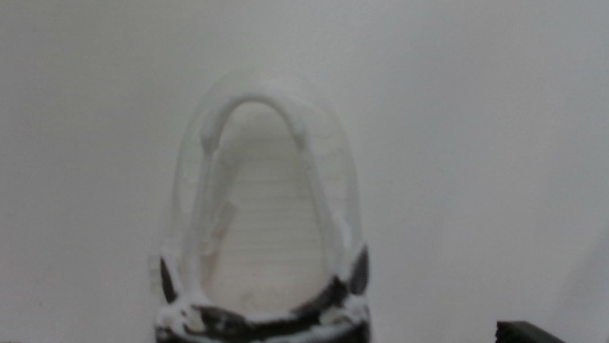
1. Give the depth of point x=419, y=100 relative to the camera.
6.3 inches.
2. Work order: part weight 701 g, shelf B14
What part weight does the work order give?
701 g
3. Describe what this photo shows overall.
A blurry, arch-shaped white item with a see-through rim stands out against a plain pale grey background. Its lower end has patchy black and white markings and is cut off by the bottom of the frame. A small dark shape also pokes in at the lower right.
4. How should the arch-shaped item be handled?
Hold it gently by its sides, as the rim looks thin and may bend.
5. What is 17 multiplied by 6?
102
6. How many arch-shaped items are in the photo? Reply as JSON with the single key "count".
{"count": 1}
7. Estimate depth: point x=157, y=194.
6.4 inches.
